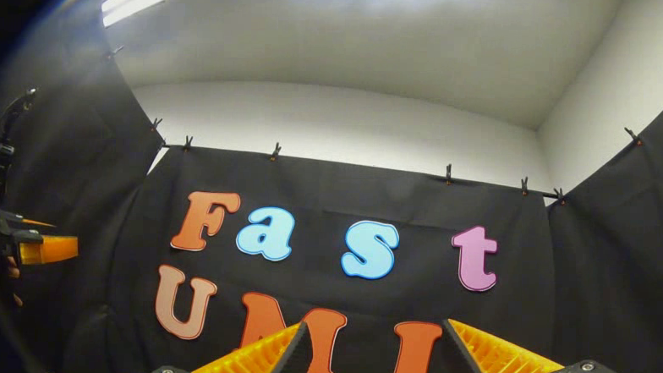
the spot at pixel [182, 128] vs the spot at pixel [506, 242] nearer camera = the spot at pixel [506, 242]
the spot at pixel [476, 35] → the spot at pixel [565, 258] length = 78.5 inches
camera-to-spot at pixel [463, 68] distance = 79.5 inches
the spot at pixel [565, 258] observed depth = 27.7 inches
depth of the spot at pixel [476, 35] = 65.3 inches
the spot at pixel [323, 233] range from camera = 36.1 inches
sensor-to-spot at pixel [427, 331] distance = 26.6 inches
